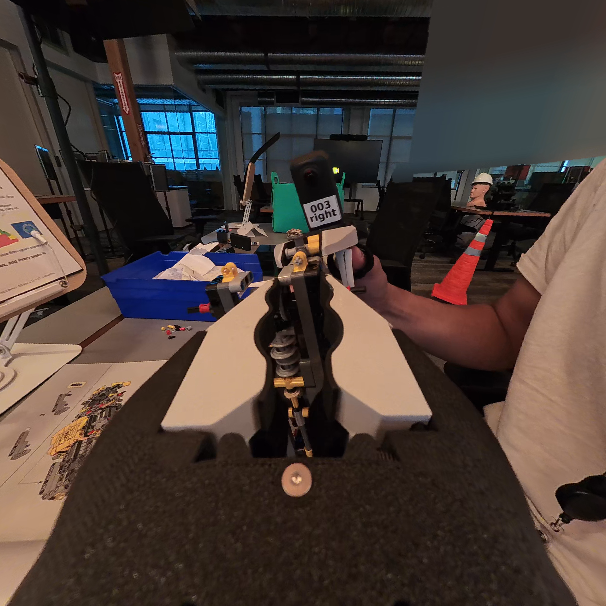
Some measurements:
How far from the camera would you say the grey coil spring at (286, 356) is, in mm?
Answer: Close to 151 mm.
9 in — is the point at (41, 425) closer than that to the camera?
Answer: nope
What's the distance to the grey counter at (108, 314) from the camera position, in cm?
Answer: Depth: 58.8 cm.
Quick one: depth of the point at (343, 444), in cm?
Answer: The depth is 17.2 cm.
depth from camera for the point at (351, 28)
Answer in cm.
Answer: Looks like 374.6 cm.
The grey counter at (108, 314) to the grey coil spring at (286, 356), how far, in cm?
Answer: ~62.1 cm
